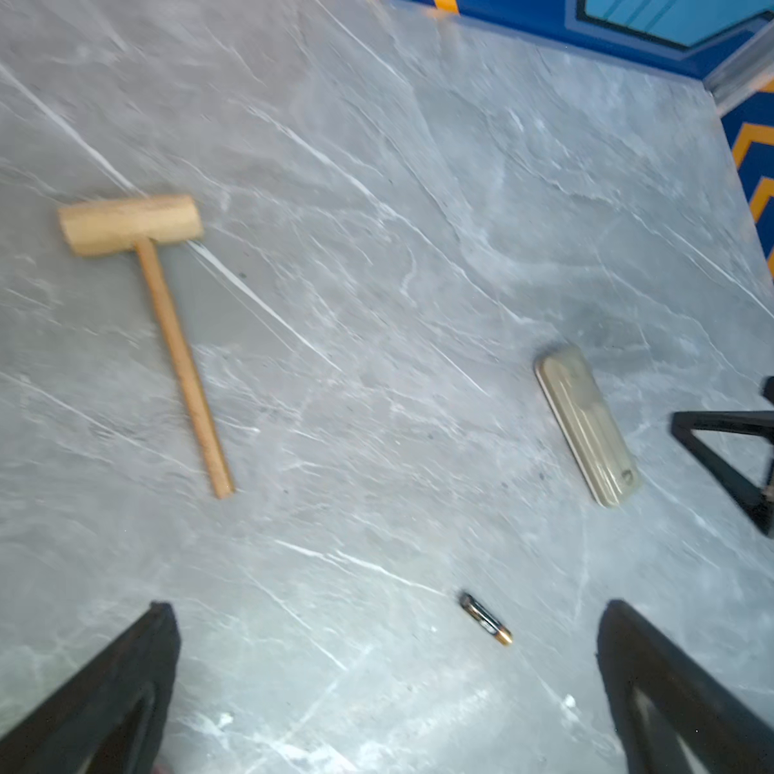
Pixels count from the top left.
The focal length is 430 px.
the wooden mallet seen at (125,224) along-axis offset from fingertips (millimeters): 207
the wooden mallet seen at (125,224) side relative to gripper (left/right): left
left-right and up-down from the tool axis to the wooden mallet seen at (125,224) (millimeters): left: 153, up: 50
